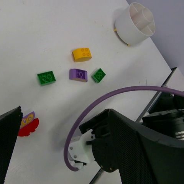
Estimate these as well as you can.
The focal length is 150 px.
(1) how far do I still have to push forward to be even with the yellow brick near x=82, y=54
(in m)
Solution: 0.313 m
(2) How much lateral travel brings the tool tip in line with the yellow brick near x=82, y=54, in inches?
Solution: 1.6 in to the right
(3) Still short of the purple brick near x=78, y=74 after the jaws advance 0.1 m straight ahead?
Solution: yes
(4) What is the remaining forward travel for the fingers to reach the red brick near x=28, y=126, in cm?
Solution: 8.1 cm
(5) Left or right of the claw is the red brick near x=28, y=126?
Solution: left
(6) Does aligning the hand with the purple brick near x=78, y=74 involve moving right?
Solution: yes
